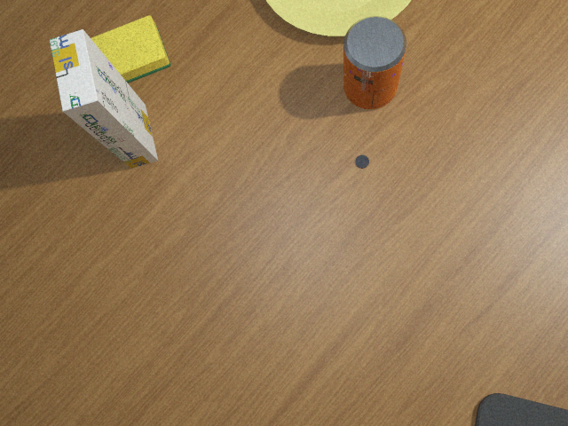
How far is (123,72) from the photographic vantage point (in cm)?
73.2

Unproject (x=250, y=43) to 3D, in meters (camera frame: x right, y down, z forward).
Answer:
(-0.048, -0.244, 0.753)

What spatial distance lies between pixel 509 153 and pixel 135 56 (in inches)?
20.70

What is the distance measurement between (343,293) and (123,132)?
0.331 metres

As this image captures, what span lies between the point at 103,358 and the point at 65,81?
13.46 inches

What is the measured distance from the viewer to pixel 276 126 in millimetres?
718

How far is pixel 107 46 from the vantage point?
0.744m

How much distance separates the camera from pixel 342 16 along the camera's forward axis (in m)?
0.740

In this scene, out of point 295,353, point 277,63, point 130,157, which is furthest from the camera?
point 277,63

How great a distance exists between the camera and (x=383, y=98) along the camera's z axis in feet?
2.225

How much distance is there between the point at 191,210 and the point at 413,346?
33.4cm

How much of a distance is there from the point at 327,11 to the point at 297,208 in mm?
292

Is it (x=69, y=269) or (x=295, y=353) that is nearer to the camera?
(x=295, y=353)

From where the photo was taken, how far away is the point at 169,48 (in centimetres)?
76.5

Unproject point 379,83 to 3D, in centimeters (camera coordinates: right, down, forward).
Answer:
(11.7, -15.8, 63.5)

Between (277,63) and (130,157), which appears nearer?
(130,157)

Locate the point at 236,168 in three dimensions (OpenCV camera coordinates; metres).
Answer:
(-0.064, -0.061, 0.709)

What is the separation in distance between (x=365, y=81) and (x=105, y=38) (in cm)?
38.1

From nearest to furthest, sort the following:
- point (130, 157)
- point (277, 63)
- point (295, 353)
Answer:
point (295, 353) → point (130, 157) → point (277, 63)

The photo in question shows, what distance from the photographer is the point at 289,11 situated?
29.11 inches

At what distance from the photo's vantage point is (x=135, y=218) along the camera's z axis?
70.7cm

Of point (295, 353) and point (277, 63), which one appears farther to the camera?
point (277, 63)

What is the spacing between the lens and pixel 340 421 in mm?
619
